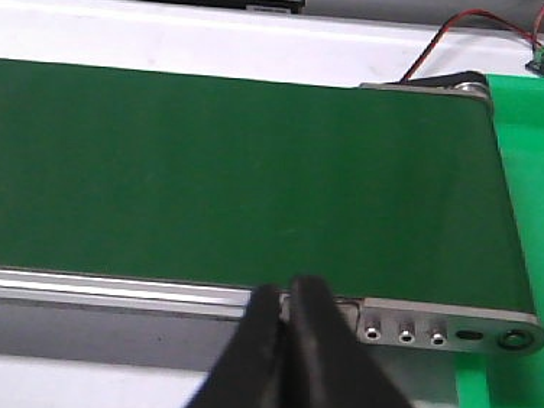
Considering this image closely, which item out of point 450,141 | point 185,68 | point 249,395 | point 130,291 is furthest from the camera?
point 185,68

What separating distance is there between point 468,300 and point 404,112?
11.7 centimetres

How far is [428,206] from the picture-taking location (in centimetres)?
33.3

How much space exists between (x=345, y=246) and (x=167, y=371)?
107mm

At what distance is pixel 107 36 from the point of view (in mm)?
514

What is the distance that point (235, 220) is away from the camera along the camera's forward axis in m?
0.327

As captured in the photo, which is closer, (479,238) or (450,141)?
(479,238)

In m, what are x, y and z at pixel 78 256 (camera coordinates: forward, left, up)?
(0.313, 0.083, -0.022)

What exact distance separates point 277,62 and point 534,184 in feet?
0.641

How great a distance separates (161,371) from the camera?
1.148ft

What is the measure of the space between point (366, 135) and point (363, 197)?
0.140ft

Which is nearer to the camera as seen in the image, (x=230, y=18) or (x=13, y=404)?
(x=13, y=404)

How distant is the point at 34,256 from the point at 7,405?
0.075m

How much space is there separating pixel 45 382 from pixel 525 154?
30.5cm

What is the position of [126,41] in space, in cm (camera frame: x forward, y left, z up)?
(51.1, 10.6, 11.8)

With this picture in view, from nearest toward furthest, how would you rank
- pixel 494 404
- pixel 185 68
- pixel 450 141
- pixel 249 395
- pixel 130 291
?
pixel 249 395 → pixel 130 291 → pixel 494 404 → pixel 450 141 → pixel 185 68

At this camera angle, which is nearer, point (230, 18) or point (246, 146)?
point (246, 146)

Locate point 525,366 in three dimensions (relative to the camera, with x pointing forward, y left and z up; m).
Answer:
(0.346, -0.122, -0.077)

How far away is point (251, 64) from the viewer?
501mm

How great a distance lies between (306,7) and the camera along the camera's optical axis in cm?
53.3

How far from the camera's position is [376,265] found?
1.023ft

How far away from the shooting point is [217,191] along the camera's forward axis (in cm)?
33.8

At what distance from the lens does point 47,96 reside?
1.239 ft
